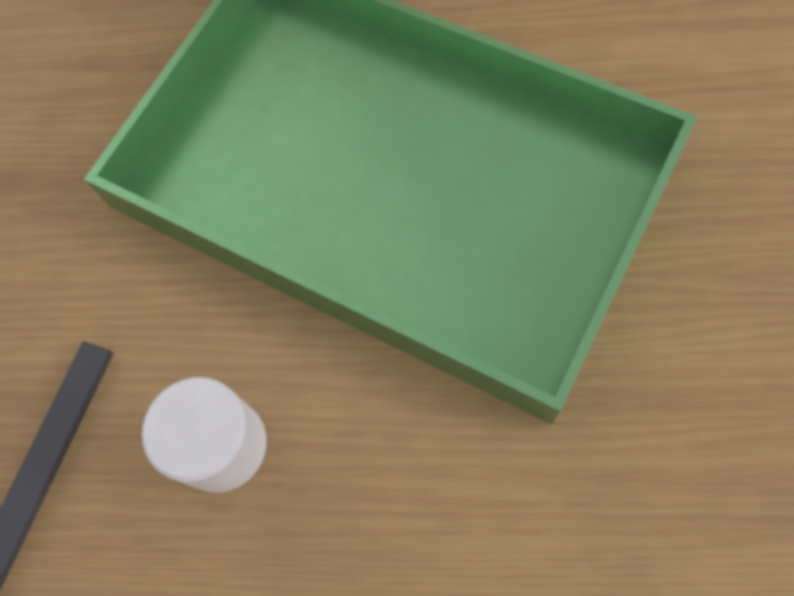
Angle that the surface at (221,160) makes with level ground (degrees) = 0 degrees
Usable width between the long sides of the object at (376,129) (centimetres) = 12.9 centimeters
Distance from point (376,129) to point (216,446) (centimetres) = 16.0 centimeters
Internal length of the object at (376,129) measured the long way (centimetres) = 20.9 centimeters
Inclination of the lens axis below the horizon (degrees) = 69 degrees
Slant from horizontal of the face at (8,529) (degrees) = 0 degrees
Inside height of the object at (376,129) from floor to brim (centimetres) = 2.2 centimeters
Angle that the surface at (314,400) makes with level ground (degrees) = 0 degrees
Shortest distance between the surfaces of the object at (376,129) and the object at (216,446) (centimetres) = 4.9 centimeters
